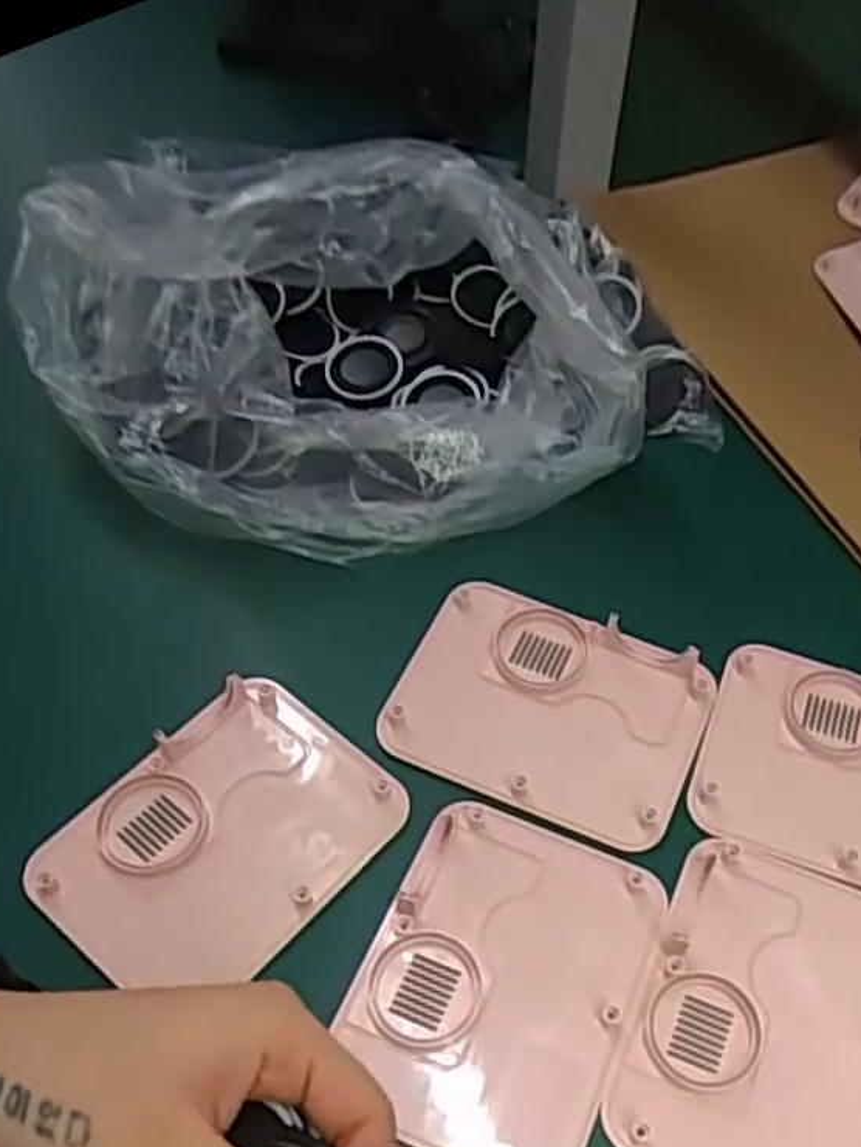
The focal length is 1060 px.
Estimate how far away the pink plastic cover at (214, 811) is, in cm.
41.3
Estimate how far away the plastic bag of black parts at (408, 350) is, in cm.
49.9
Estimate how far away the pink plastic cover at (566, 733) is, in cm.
44.9
